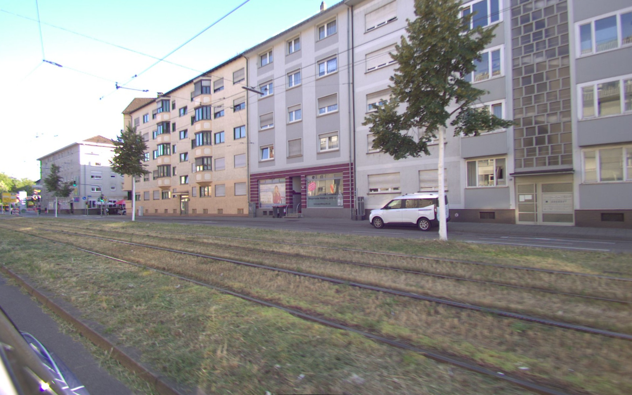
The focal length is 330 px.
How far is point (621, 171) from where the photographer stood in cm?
1407

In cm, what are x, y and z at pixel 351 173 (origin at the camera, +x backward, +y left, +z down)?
(-2375, -290, -162)

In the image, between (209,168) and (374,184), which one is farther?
(209,168)

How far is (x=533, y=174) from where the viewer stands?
52.9 ft

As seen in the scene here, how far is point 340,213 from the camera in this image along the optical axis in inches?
962

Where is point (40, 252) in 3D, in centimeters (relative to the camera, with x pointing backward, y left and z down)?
(-930, 766, 154)

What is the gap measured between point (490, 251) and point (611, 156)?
35.7 ft

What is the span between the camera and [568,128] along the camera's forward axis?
1601 cm

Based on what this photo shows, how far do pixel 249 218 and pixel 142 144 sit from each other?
35.5ft

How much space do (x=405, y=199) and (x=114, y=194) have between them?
75010 mm

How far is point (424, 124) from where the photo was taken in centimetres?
1024

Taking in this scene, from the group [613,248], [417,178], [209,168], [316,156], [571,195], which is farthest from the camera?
[209,168]

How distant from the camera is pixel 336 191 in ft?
81.9

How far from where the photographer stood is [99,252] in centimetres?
994

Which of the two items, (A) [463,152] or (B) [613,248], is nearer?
(B) [613,248]

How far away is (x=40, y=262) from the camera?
24.2ft

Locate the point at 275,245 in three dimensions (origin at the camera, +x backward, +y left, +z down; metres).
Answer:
(-10.38, 1.14, 1.50)

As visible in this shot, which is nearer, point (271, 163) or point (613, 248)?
point (613, 248)

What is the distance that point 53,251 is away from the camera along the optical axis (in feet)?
32.8

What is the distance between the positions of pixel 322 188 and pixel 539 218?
633 inches

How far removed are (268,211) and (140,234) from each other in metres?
14.3

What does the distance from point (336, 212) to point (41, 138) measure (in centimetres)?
1901

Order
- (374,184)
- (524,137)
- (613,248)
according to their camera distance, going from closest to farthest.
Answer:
(613,248), (524,137), (374,184)
